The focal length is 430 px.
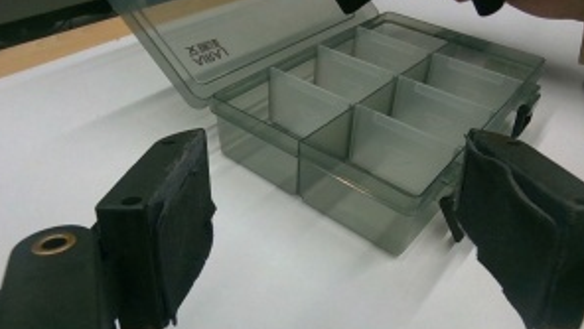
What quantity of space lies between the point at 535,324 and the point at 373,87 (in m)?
0.22

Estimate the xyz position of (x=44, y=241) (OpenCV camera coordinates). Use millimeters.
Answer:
(-42, 13, 73)

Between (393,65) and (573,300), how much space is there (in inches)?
10.41

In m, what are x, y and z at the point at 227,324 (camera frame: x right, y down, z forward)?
(-0.027, 0.067, 0.179)

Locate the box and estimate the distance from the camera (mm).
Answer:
[381,119], 231 mm

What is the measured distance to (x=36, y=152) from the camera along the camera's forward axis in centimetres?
26.6

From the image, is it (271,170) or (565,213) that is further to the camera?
(271,170)

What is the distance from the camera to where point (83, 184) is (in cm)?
24.5

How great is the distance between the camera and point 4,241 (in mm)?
212

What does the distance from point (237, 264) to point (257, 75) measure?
4.65 inches

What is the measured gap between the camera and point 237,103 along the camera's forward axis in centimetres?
25.9

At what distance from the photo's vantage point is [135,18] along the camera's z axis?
26.7cm

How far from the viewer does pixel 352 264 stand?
0.20 metres

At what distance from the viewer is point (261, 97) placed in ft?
0.91

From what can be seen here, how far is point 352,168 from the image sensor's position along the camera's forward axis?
195 mm

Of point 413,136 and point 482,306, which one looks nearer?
point 482,306

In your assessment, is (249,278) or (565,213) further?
(249,278)

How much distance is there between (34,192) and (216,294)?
0.13 meters
